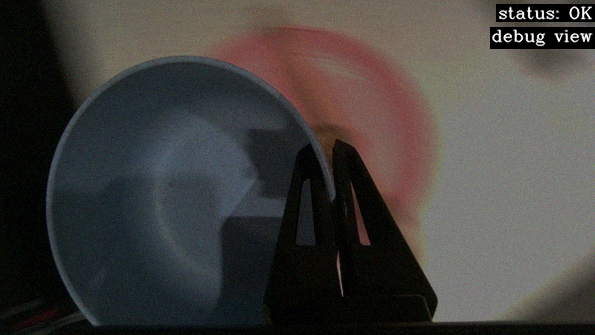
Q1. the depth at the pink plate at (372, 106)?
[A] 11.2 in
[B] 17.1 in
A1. [A] 11.2 in

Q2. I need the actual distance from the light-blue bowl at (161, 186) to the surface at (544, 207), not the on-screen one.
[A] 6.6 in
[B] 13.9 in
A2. [B] 13.9 in

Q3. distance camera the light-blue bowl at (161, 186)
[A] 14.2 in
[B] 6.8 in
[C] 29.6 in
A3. [B] 6.8 in

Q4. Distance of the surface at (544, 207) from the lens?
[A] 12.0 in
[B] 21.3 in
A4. [A] 12.0 in

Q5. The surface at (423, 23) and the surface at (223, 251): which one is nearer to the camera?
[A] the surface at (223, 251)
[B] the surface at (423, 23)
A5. [A] the surface at (223, 251)

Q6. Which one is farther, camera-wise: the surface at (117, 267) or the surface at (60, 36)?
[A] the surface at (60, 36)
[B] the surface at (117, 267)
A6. [A] the surface at (60, 36)

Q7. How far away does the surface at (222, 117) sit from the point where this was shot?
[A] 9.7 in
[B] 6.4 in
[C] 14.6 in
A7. [B] 6.4 in

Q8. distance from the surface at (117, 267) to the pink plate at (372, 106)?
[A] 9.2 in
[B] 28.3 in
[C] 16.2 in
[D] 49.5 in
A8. [A] 9.2 in

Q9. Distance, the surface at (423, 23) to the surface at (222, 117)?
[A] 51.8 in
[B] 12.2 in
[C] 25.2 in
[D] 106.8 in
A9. [B] 12.2 in

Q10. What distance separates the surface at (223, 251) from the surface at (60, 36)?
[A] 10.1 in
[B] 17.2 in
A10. [A] 10.1 in

